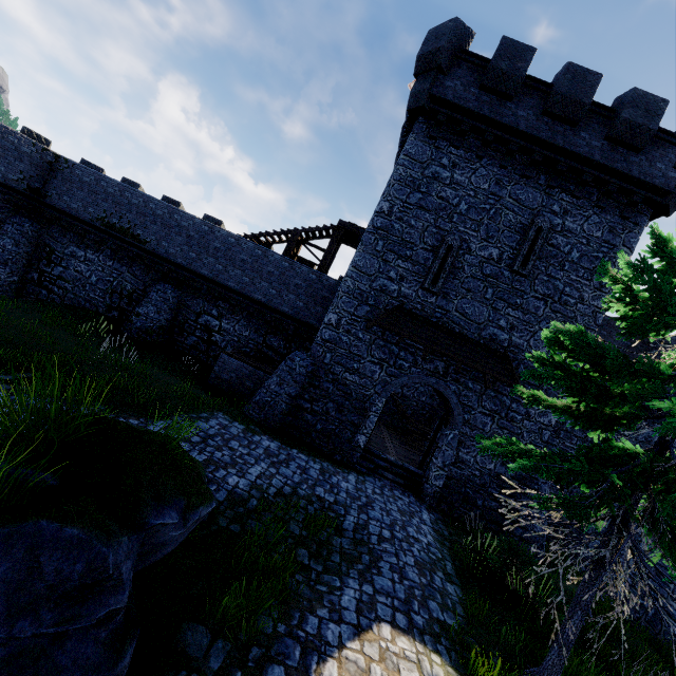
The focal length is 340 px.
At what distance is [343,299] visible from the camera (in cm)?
1354

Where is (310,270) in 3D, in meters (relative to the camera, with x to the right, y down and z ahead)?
(-1.39, -3.33, 16.77)

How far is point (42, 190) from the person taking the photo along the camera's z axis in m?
17.6

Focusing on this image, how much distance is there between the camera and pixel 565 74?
40.4 ft

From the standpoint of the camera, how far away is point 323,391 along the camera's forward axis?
1332 centimetres

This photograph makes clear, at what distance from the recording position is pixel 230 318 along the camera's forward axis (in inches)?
686

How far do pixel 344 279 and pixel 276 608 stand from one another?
10977 millimetres

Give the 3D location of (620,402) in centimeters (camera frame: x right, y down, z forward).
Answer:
(468, 108, 560)

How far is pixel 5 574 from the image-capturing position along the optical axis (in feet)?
8.71

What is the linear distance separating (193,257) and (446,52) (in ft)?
45.5

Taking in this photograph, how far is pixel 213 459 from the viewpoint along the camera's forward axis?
8414 mm

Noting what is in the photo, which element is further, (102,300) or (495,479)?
(102,300)

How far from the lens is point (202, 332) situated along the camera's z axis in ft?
57.4

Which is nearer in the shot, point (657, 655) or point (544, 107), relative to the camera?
point (657, 655)

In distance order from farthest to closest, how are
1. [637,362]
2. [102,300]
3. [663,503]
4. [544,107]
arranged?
1. [102,300]
2. [544,107]
3. [637,362]
4. [663,503]

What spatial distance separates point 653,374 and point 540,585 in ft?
21.3

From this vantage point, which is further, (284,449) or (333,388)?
(333,388)

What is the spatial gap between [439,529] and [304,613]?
7.13 metres

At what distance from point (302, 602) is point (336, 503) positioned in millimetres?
3922

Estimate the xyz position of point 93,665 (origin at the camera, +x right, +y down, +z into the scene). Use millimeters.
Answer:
(-2054, 2756, 2840)

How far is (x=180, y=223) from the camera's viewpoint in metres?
17.2

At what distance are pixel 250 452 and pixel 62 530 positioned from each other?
7011mm

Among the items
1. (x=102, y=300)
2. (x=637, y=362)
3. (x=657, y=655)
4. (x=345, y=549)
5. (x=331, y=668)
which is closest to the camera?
(x=331, y=668)
